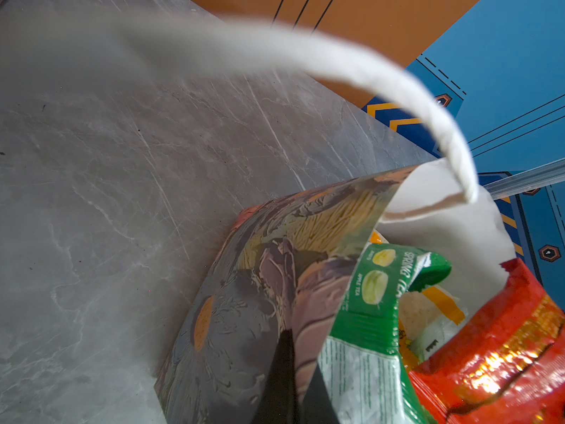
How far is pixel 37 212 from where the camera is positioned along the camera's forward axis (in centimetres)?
26.4

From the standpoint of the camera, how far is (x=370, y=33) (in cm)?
44.0

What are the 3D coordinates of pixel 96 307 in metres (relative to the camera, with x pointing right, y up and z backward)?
(-0.194, -0.094, -0.263)

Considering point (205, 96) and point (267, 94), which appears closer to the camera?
point (205, 96)

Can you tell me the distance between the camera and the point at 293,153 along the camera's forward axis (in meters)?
0.438

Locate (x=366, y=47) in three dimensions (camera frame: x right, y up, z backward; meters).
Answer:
(0.171, 0.313, -0.466)

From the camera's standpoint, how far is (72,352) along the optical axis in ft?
0.810

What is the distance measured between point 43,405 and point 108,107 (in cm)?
30.5

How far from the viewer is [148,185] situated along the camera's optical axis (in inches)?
12.45

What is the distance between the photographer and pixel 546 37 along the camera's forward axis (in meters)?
0.406

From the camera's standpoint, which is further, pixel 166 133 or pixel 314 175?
pixel 314 175

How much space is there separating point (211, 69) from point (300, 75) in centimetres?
19.3

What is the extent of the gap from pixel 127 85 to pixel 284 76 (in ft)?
0.909

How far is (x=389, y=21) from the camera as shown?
41.6cm

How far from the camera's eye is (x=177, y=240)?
12.34 inches

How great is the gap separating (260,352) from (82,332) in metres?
0.247

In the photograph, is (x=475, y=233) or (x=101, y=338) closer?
(x=475, y=233)
